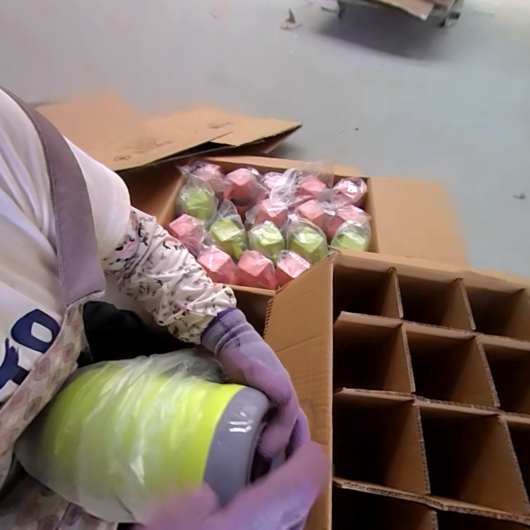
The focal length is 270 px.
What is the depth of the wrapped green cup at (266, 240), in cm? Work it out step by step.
Opposite edges: (268, 220), (268, 258)
Physical span: about 9.9 cm
Span in pixels = 258 - 220 = 38 px
Depth = focal length * physical span / span in pixels = 270 * 9.9 / 38 = 70.3 cm
